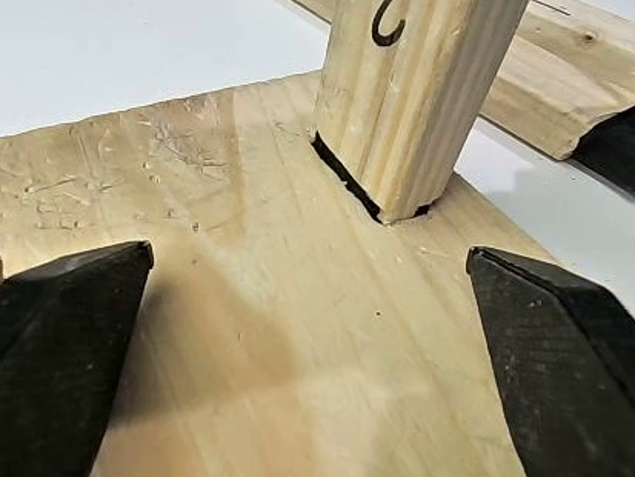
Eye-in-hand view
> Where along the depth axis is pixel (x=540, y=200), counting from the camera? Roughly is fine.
Pixel (x=540, y=200) sits about 16cm away.
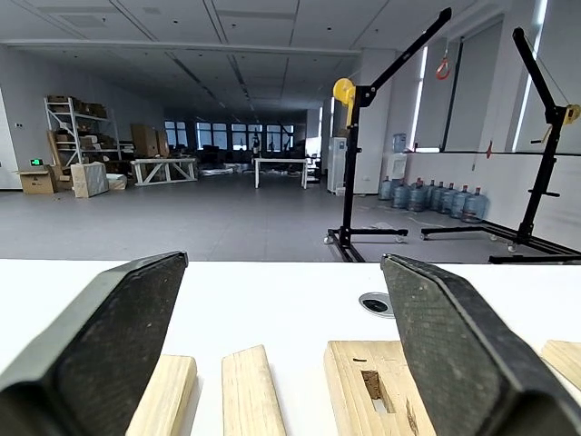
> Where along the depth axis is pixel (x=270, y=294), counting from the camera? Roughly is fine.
Pixel (x=270, y=294) sits about 36cm away.
